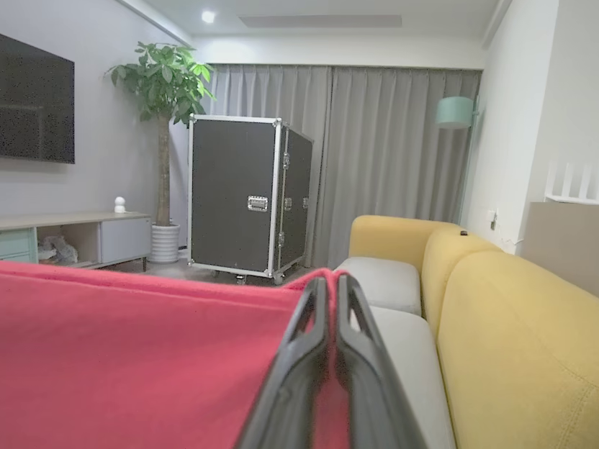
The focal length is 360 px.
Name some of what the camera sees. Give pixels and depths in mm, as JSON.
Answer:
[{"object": "yellow sofa", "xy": [551, 345], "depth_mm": 506}]

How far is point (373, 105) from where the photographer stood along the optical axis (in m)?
3.558

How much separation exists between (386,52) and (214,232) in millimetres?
2334

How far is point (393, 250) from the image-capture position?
2694mm

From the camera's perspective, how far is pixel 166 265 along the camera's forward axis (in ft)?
10.972

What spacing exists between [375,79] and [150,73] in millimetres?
2009

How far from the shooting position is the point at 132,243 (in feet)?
9.736

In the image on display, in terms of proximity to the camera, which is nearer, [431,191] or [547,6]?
[547,6]

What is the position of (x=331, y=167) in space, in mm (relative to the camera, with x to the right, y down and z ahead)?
(334, -583, 3704)

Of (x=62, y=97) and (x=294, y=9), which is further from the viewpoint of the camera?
(x=294, y=9)

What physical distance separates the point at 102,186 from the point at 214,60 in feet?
6.023

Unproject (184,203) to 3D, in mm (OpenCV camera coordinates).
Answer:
(-1203, -215, 3890)

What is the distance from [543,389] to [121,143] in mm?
3484

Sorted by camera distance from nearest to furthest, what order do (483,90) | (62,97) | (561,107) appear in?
(561,107) → (62,97) → (483,90)

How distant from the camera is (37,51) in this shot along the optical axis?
7.947ft

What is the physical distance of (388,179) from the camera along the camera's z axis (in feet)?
11.583

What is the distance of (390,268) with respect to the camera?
91.72 inches

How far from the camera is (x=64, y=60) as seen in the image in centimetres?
260.4
